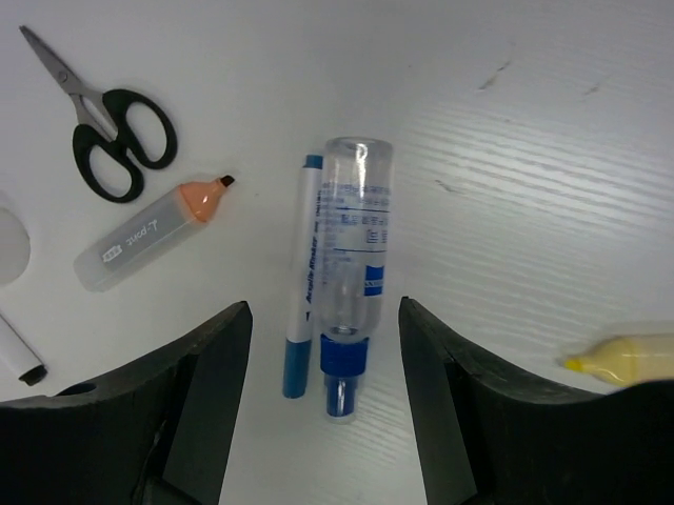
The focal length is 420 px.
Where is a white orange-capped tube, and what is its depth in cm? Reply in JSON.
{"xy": [185, 209], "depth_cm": 20.9}
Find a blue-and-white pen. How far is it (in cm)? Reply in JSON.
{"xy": [305, 262], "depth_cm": 20.6}
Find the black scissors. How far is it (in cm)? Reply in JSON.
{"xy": [90, 134], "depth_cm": 22.3}
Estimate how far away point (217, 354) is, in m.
0.108
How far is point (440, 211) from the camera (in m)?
0.198
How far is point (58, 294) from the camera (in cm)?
23.9
